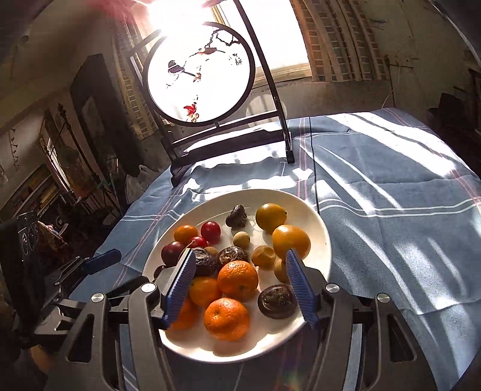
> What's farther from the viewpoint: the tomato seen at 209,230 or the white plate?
the tomato
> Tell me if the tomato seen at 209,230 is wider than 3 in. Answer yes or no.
no
